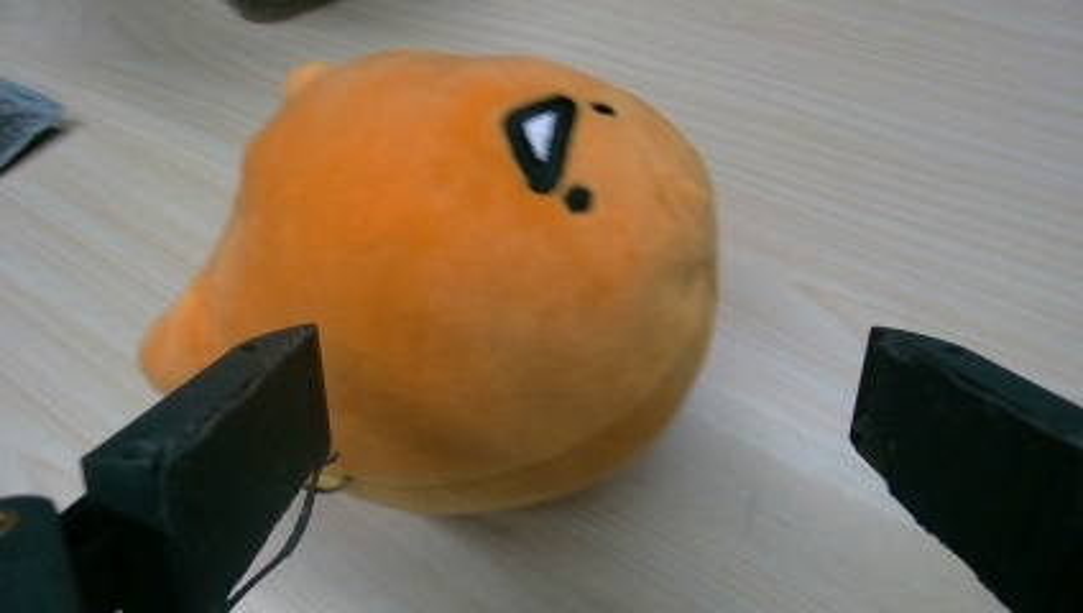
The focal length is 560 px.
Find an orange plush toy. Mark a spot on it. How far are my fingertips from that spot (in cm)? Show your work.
Where the fingertips would meet: pixel (584, 338), depth ~ 11.2 cm
Orange plush toy: pixel (471, 223), depth ~ 10.7 cm
Ahead = object depth - fingertip depth = 10.7 - 11.2 = -0.5 cm
Right of the fingertips ~ -2.2 cm
Down from the fingertips ~ -2.2 cm
Straight-line distance = sqrt(ahead**2 + right**2 + down**2) = sqrt((-0.5)**2 + (-2.2)**2 + (-2.2)**2) = 3.2 cm
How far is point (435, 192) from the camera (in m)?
0.109
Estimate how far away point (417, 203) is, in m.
0.108
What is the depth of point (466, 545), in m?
0.165
